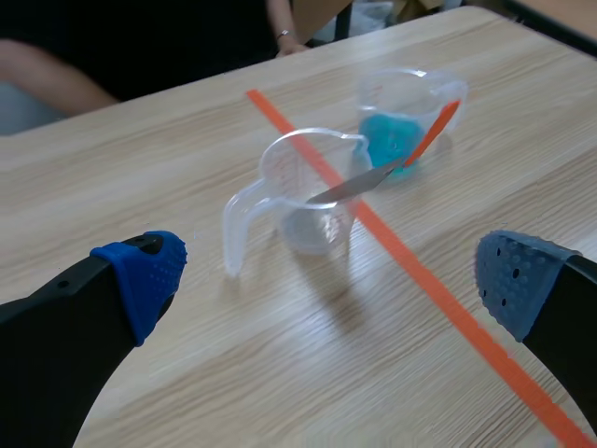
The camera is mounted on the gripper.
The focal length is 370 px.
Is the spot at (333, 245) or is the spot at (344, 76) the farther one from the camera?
spot at (344, 76)
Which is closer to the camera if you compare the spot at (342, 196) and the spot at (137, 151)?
spot at (342, 196)
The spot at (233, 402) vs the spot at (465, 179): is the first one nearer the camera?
yep
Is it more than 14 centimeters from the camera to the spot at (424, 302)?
yep
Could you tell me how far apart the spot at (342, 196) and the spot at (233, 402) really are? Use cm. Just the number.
17.7
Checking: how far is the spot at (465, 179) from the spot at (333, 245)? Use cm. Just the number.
18.7
